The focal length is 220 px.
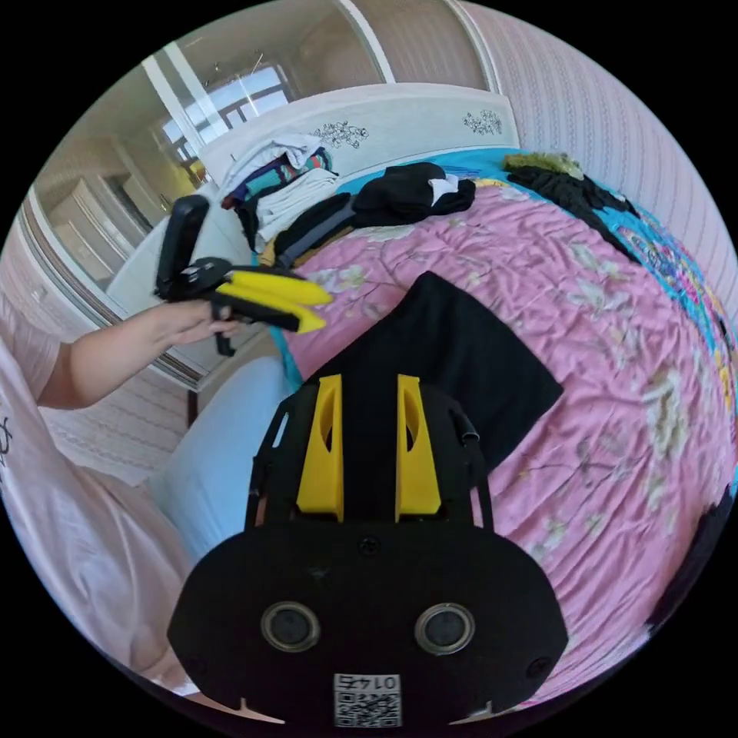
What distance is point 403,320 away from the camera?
296 mm

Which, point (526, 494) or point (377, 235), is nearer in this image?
point (526, 494)

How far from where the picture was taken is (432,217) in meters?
0.45

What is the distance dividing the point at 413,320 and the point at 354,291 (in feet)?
0.49

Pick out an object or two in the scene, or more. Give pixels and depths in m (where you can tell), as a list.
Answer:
- short sleeve [461,345]: 0.251 m
- white headboard [369,123]

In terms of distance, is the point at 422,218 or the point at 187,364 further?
the point at 187,364

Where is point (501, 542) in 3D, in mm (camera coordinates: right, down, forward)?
(36, 44, 41)

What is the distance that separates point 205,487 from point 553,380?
0.49m

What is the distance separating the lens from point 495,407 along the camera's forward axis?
8.43 inches

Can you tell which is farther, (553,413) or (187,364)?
(187,364)

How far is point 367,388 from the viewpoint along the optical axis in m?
0.28

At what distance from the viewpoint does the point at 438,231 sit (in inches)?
16.48

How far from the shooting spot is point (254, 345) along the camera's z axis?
153.2 centimetres

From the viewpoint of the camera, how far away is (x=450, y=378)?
243 millimetres

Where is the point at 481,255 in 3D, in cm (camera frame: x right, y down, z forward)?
(22.3, -23.4, 34.4)

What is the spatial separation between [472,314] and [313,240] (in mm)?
456

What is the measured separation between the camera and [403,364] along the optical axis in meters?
0.27

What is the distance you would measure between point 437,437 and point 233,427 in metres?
0.33
